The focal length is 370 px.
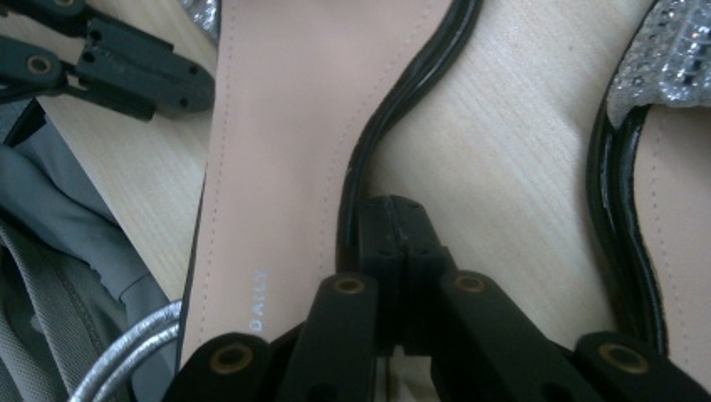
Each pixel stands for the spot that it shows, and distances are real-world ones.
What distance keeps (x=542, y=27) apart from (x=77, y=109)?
17.3cm

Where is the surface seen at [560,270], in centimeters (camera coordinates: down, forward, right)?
(2.2, 11.4, 6.5)

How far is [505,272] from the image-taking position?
117mm

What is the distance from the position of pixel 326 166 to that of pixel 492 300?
5.5cm

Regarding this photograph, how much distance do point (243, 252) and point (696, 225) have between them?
0.448 ft

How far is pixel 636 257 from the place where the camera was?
10.4 centimetres

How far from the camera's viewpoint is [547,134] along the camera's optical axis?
4.38 inches

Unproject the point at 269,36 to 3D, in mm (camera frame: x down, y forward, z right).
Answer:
(-57, 125, -29)

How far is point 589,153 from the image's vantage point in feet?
0.341

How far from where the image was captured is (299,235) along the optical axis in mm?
117

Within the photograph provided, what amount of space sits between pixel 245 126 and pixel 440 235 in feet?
0.247

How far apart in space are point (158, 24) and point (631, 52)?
0.500ft

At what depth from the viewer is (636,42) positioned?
0.091 meters

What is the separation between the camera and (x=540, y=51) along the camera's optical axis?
0.361ft

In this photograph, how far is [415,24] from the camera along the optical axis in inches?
4.58

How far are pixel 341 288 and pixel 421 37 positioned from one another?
86 mm

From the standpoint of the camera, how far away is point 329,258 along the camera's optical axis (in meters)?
0.099

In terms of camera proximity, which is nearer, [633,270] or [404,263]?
[404,263]

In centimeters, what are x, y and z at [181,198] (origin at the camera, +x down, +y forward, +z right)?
(-0.1, 13.9, -6.6)

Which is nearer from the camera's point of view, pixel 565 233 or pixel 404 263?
pixel 404 263
